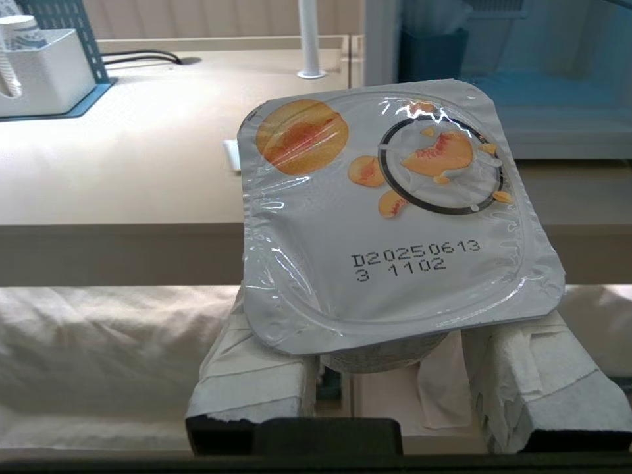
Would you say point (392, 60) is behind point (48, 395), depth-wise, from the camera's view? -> no
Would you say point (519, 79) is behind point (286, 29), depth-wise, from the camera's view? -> no
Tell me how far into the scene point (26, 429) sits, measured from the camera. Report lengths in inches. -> 33.0 inches
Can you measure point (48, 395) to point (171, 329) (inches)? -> 11.6 inches
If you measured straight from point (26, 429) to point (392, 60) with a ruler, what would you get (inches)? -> 36.0 inches
